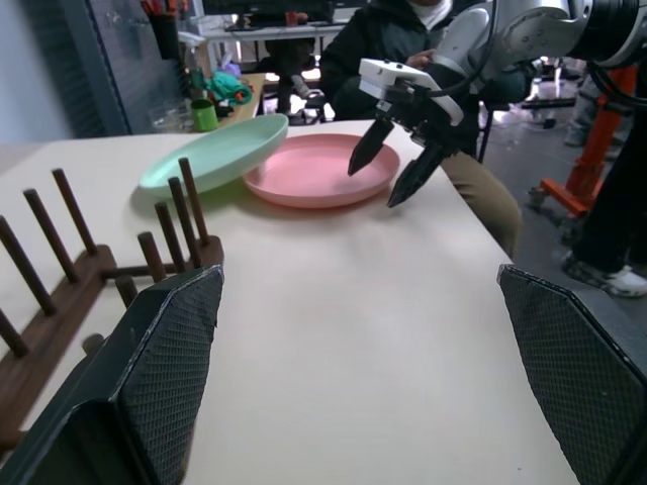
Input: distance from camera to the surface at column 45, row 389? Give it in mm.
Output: roughly 241 mm
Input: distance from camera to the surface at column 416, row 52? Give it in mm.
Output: roughly 1089 mm
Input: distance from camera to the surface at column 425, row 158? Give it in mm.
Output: roughly 390 mm
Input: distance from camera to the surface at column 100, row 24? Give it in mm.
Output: roughly 907 mm
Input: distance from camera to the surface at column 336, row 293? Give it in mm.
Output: roughly 311 mm
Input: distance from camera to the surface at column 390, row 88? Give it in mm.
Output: roughly 356 mm
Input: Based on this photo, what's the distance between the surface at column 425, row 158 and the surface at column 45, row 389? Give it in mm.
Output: roughly 353 mm
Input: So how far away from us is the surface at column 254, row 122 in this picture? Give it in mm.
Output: roughly 547 mm
